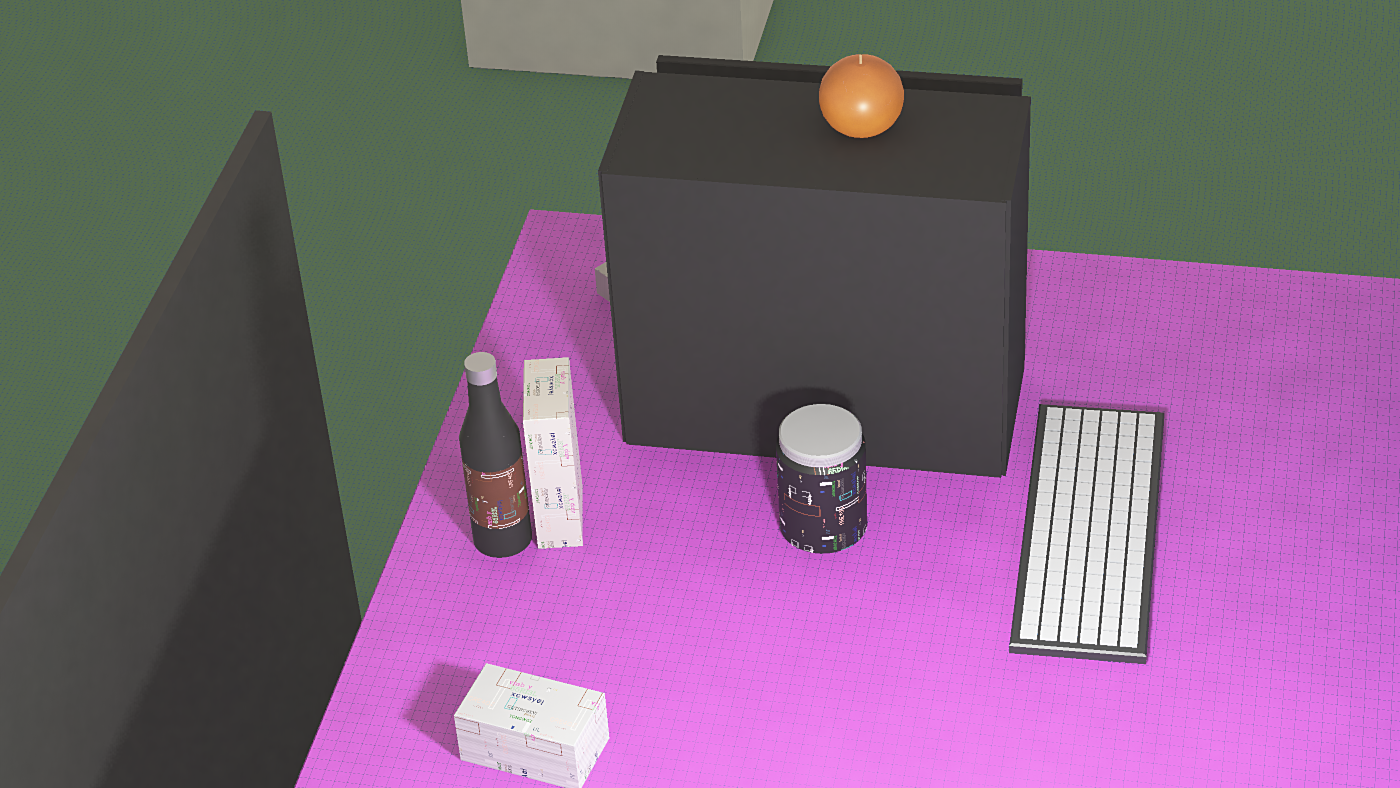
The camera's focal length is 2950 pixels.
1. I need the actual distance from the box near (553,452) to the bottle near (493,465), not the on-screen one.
6 centimetres.
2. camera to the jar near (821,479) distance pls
287 centimetres.
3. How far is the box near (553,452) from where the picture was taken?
289 centimetres.
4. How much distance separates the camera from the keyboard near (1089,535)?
293 centimetres.
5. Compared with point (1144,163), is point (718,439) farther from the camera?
Nope.
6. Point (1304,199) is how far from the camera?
455 centimetres.
